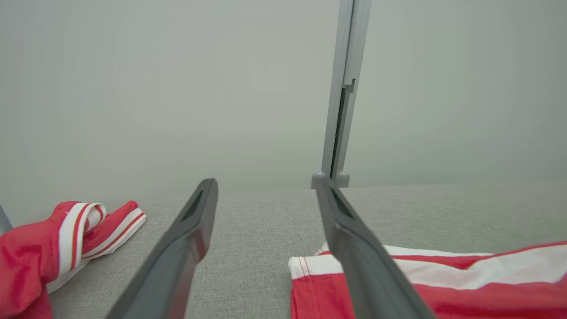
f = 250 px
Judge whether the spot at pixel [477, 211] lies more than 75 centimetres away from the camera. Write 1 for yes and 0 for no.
0
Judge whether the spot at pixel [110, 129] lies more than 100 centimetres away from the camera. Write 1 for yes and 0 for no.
0
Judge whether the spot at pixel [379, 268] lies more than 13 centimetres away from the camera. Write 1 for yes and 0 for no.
0
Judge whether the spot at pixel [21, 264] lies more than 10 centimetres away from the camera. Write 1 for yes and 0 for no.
1
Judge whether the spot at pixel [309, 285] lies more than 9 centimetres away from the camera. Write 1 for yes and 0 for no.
1
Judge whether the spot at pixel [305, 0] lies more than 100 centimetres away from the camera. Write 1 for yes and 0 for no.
0
